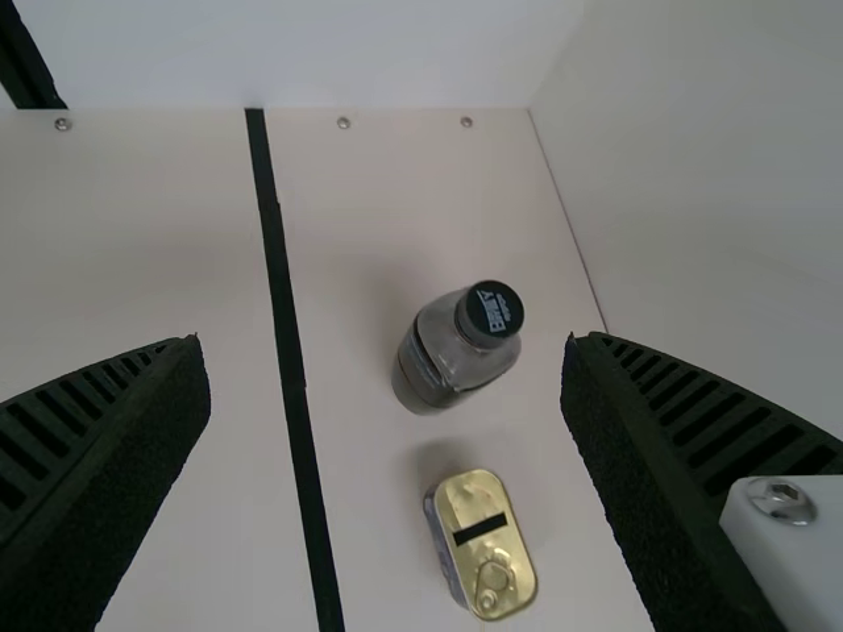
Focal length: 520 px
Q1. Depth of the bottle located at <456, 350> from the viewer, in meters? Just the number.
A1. 0.326

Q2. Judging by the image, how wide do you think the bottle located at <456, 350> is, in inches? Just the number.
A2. 2.6

